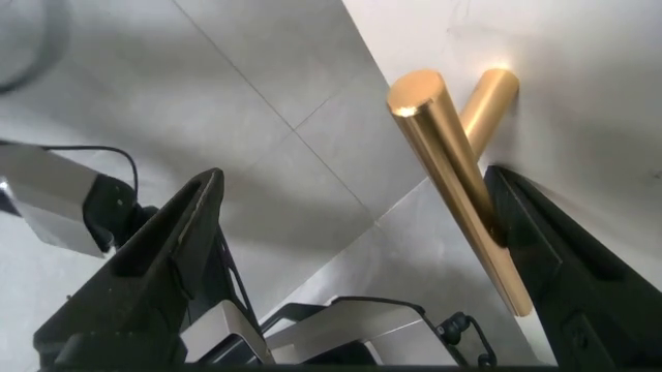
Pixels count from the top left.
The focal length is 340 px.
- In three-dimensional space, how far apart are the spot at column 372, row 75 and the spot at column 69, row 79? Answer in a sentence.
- The direct distance between the spot at column 372, row 75 and the spot at column 69, row 79 works out to 524 millimeters.
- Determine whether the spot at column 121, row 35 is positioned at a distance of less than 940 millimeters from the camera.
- Yes.
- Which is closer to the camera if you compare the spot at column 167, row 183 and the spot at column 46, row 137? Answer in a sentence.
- Between the spot at column 167, row 183 and the spot at column 46, row 137, the one closer to the camera is the spot at column 46, row 137.
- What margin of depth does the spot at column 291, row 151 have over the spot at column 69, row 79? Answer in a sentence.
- Measured from the camera, the spot at column 291, row 151 sits behind the spot at column 69, row 79 by 195 millimeters.
